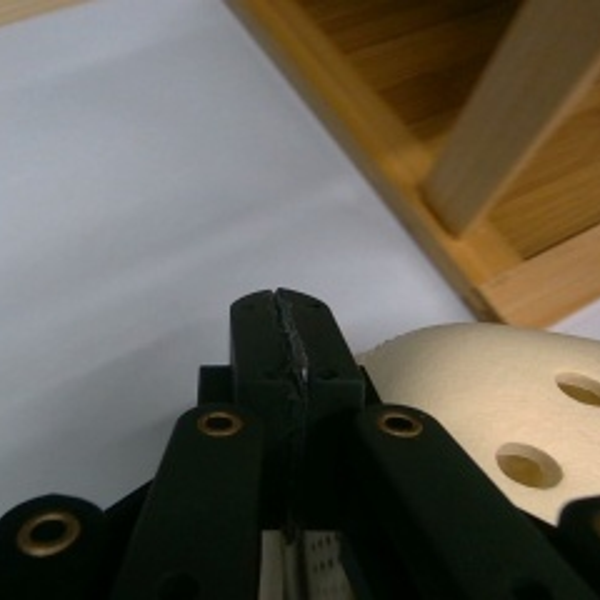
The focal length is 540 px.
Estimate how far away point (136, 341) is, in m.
0.16
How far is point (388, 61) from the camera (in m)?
0.21
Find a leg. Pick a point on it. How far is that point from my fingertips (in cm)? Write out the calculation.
Where the fingertips would meet: at (273, 336), depth ~ 11.4 cm
Leg: at (523, 113), depth ~ 12.9 cm
Forward = object depth - fingertip depth = 12.9 - 11.4 = 1.5 cm
Right of the fingertips ~ 6.1 cm
Down from the fingertips ~ -5.2 cm
Total distance = sqrt(forward**2 + right**2 + down**2) = sqrt(1.5**2 + 6.1**2 + (-5.2)**2) = 8.2 cm
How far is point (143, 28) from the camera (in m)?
0.22
